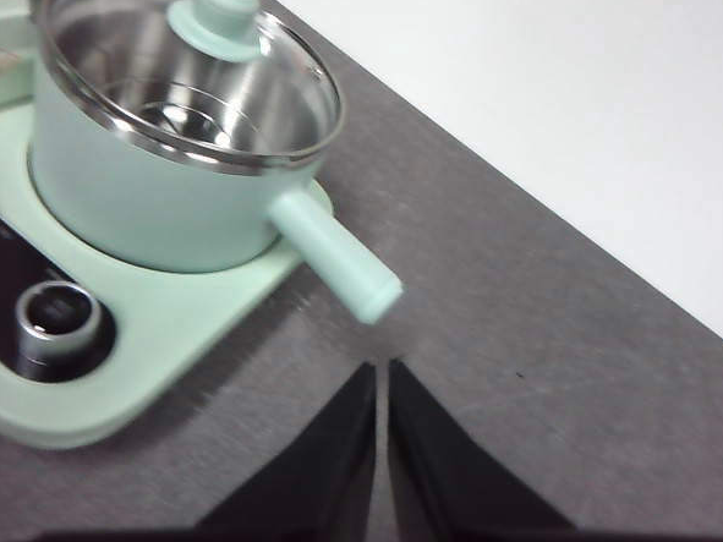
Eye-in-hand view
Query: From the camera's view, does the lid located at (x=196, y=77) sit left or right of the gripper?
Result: left
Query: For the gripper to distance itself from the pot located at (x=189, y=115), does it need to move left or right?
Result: right
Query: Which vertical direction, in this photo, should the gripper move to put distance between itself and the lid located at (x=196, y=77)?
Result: down
